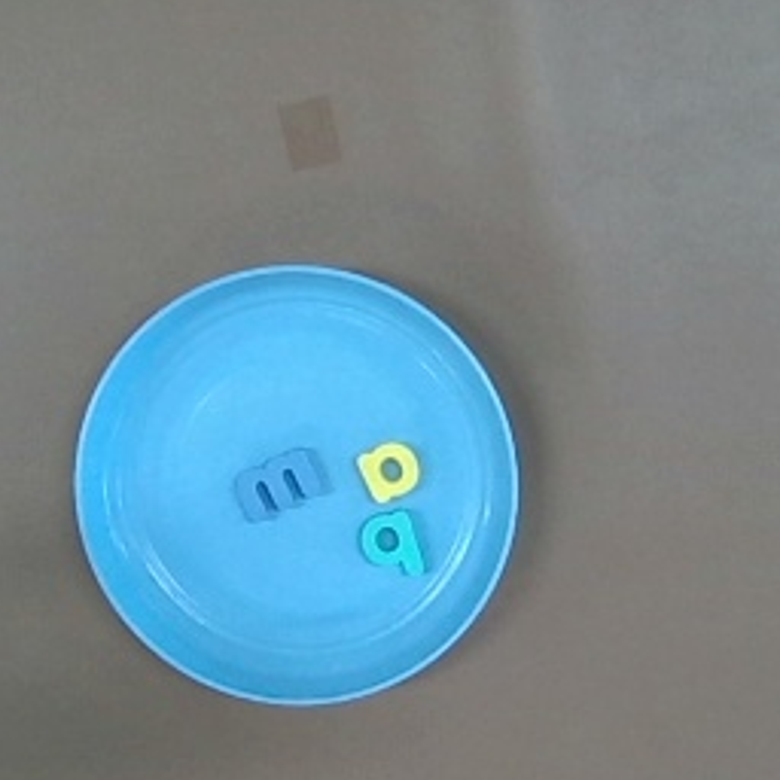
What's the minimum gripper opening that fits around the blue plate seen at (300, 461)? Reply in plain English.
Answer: The real-world width of the blue plate seen at (300, 461) is close to 19.6 centimeters.
